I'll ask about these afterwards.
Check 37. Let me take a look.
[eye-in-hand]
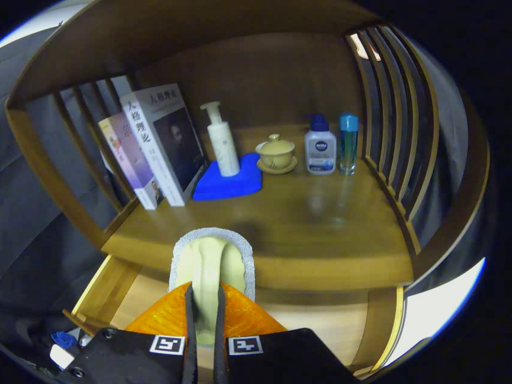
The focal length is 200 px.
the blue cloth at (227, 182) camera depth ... 37.2 cm
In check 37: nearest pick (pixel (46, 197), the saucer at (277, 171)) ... the saucer at (277, 171)
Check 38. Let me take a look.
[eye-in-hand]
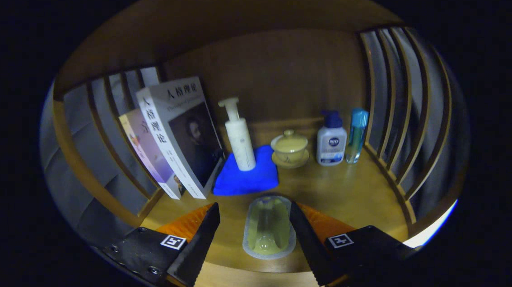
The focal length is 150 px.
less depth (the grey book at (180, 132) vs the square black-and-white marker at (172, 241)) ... the square black-and-white marker
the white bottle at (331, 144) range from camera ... 26.6 cm
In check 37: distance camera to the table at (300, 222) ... 29.4 cm
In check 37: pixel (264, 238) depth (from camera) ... 27.7 cm
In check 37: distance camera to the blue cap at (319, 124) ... 32.9 cm
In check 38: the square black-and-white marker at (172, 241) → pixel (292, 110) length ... 34.7 cm
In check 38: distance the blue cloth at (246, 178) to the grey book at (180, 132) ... 15.9 cm
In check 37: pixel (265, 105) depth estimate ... 39.9 cm
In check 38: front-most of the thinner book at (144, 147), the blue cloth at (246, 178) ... the thinner book
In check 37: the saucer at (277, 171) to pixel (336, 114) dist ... 20.7 cm
